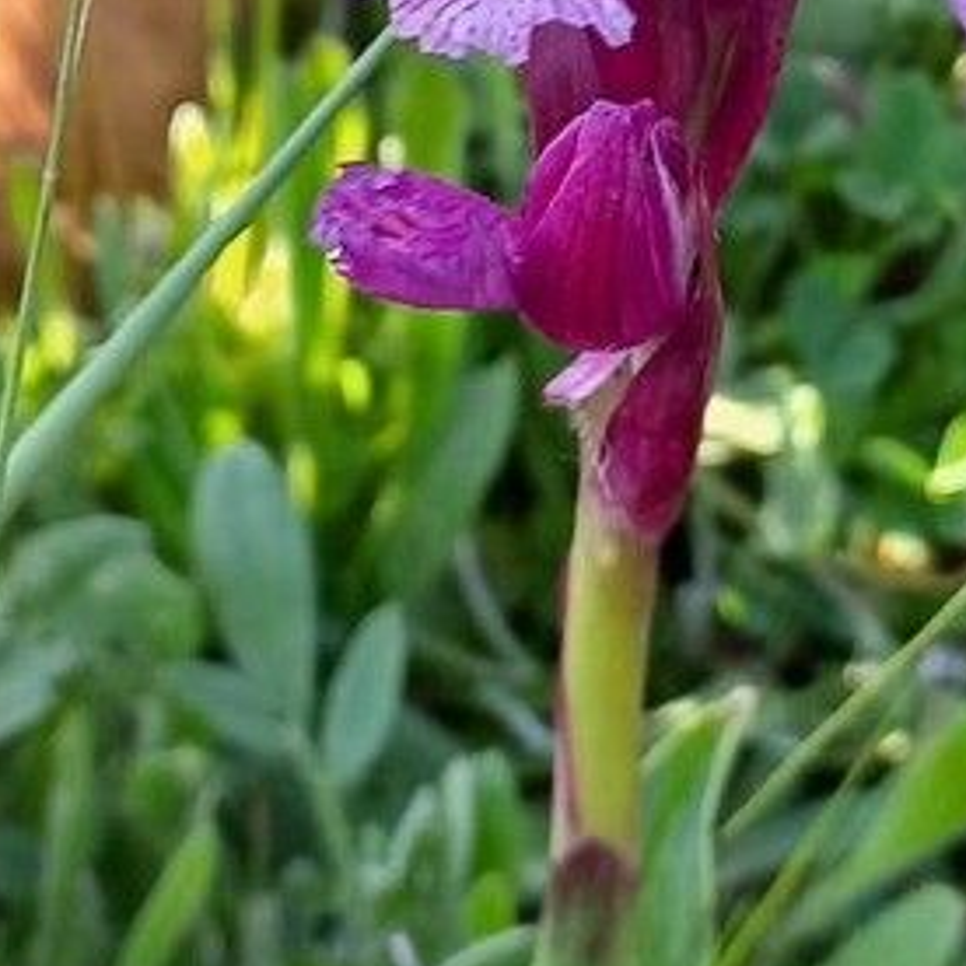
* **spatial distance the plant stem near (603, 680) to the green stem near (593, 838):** 0.01 m
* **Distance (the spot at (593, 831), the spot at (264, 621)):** 0.09 m
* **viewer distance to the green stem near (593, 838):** 0.21 m
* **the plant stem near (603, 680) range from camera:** 0.20 m
